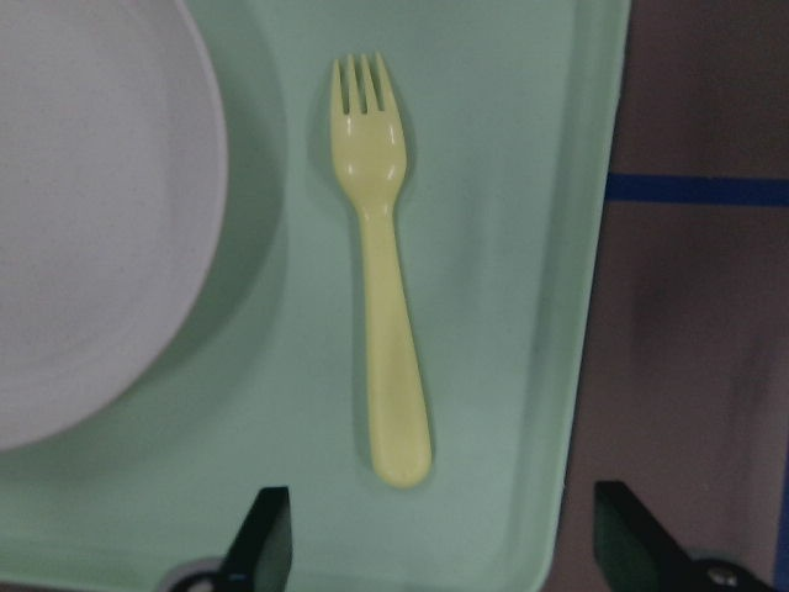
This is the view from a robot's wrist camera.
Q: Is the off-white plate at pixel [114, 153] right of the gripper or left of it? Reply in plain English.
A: To center on the off-white plate at pixel [114, 153], the arm must translate left.
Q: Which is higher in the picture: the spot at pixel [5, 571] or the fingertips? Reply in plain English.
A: The fingertips are higher in the picture.
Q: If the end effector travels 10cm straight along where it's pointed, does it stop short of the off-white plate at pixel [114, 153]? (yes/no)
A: no
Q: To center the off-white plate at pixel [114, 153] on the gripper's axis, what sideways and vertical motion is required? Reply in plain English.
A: The sideways and vertical offset from the gripper's axis to the off-white plate at pixel [114, 153] is 11.7cm left and 10.5cm up.
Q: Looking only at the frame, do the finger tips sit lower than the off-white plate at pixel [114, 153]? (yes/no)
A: Yes.
